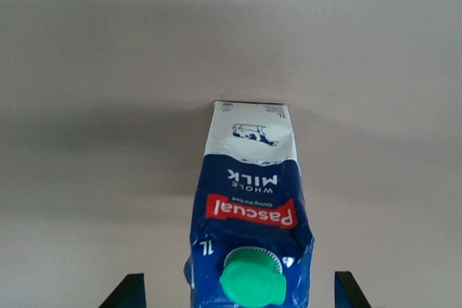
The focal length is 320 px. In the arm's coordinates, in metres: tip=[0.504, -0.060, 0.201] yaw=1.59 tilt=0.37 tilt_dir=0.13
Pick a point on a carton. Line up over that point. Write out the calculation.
Carton: pixel (248, 226)
Spot straight below the gripper: (240, 277)
Offset right in the picture ≈ 0.005 m
Offset up in the picture ≈ 0.014 m
Picture right, in the arm's axes = (cos(yaw), sin(yaw)) = (cos(1.59), sin(1.59)) = (-0.019, 1.000)
Picture up, in the arm's axes = (-sin(yaw), cos(yaw)) = (-1.000, -0.019)
Move = offset right · picture right + offset up · picture up = 0.005 · (-0.019, 1.000) + 0.014 · (-1.000, -0.019) = (-0.014, 0.005) m
Target = tip + move = (0.504, -0.060) + (-0.014, 0.005) = (0.490, -0.055) m
Distance to move = √((-0.014)² + 0.005²) = 0.015 m
Lined up to begin with (within 0.02 m)? 0.015 < 0.02, so yes
